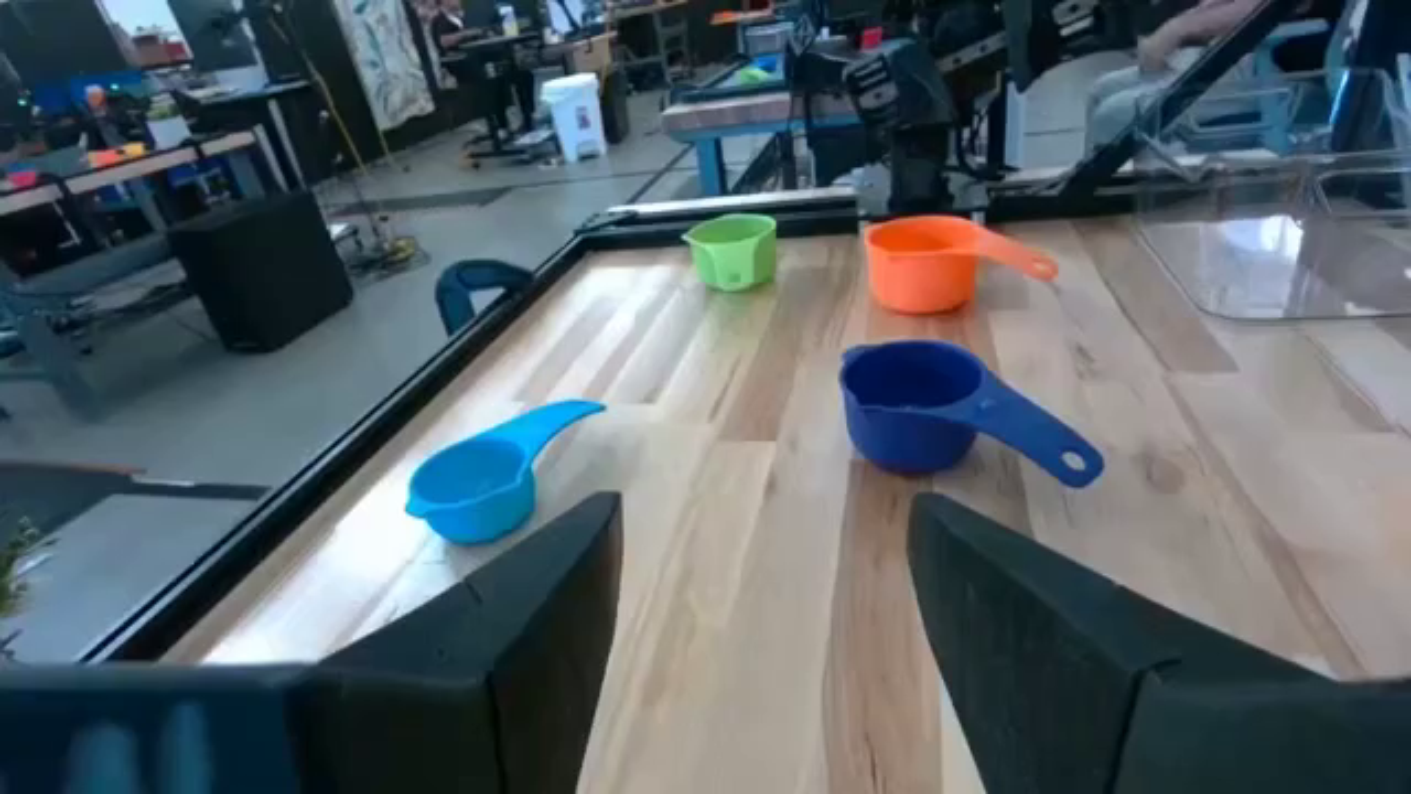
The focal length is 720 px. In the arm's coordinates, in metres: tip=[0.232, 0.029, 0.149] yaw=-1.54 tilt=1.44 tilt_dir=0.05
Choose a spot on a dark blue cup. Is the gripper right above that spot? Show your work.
Dark blue cup: pixel (938, 387)
Where the gripper would land: below the image
Error right in the image ≈ 0.096 m
Error up in the image ≈ 0.271 m
Image right, in the arm's axes = (cos(yaw), sin(yaw)) = (cos(-1.54), sin(-1.54)) = (0.031, -1.000)
Image up, in the arm's axes = (-sin(yaw), cos(yaw)) = (1.000, 0.031)
Move = error right × image right + error up × image up = 0.096 × (0.031, -1.000) + 0.271 × (1.000, 0.031) = (0.274, -0.088) m
Target = tip + move = (0.232, 0.029) + (0.274, -0.088) = (0.506, -0.059) m
Distance to move = √(0.274² + (-0.088)²) = 0.288 m
Lined up (within 0.02 m)? 0.288 ≥ 0.02, so no
